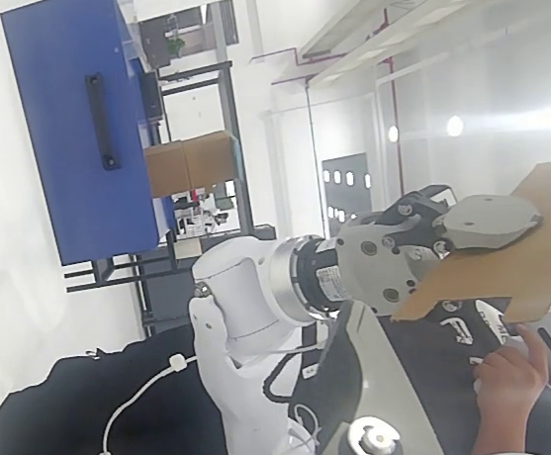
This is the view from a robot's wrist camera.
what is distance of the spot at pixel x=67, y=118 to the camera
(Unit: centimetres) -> About 66.4 centimetres
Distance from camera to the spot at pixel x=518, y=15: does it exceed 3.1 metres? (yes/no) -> Yes
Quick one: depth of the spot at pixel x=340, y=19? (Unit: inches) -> About 308.7 inches
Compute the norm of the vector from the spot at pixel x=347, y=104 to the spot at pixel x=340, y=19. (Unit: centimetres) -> About 121.1 centimetres
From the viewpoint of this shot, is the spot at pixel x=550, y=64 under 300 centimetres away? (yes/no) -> No
